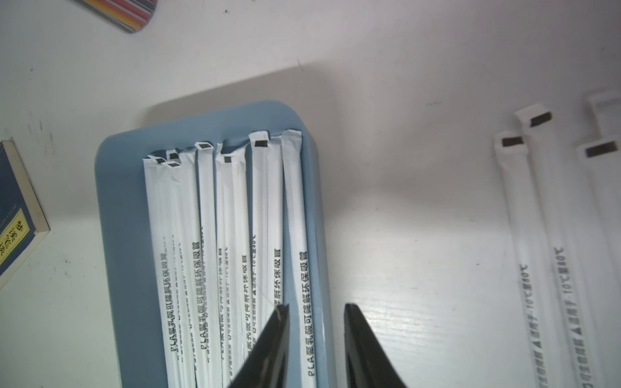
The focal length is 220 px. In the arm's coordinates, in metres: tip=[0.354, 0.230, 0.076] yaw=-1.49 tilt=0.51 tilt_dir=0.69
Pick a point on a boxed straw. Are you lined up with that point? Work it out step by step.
Boxed straw: at (295, 218)
Going straight down, the gripper lands at: (338, 263)
Error right in the picture ≈ -0.032 m
Error up in the picture ≈ 0.030 m
Picture right, in the arm's axes = (cos(yaw), sin(yaw)) = (cos(-1.49), sin(-1.49)) = (0.081, -0.997)
Picture up, in the arm's axes = (-sin(yaw), cos(yaw)) = (0.997, 0.081)
Move = error right · picture right + error up · picture up = -0.032 · (0.081, -0.997) + 0.030 · (0.997, 0.081) = (0.027, 0.034) m
Target = tip + move = (0.354, 0.230) + (0.027, 0.034) = (0.381, 0.264) m
Length of the move = √(0.027² + 0.034²) = 0.043 m
Lined up (within 0.02 m)? 0.043 ≥ 0.02, so no
